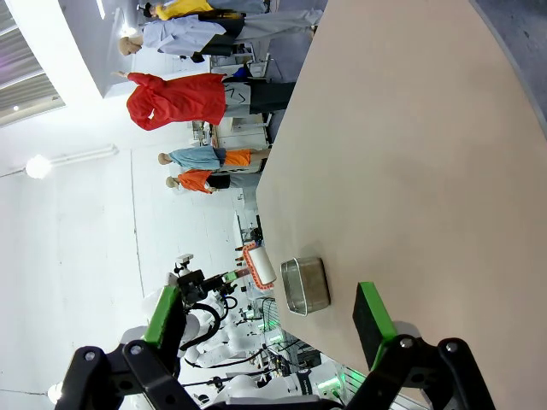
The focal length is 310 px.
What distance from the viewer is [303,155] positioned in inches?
25.55

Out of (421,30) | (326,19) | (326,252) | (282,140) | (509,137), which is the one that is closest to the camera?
(509,137)

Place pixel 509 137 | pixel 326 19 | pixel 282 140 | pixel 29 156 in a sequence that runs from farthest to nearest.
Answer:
pixel 29 156, pixel 282 140, pixel 326 19, pixel 509 137

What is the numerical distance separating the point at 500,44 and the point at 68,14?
383.3 centimetres

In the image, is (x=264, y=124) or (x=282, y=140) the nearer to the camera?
(x=282, y=140)

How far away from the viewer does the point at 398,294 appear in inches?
14.40

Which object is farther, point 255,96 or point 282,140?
point 255,96

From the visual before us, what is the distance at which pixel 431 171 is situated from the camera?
282 millimetres

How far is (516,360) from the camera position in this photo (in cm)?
18.0

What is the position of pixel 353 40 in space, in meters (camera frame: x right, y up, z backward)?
(0.107, 0.232, -0.373)

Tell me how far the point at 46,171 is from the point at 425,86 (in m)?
6.15

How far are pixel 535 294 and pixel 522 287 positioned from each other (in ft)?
0.05

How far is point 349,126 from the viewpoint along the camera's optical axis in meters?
0.43

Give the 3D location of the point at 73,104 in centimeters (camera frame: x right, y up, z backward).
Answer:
(-298.8, 156.2, -373.2)

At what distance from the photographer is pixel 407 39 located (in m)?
0.27

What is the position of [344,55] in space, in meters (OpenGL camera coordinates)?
(0.101, 0.225, -0.405)

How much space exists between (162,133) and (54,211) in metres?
2.47

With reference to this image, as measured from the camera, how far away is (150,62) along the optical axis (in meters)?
4.26

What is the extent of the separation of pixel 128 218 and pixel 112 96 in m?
2.15

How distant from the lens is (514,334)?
0.19 m

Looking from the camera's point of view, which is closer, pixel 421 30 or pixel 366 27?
pixel 421 30

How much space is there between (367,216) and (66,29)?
373.8 cm

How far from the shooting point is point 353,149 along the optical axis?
436 millimetres
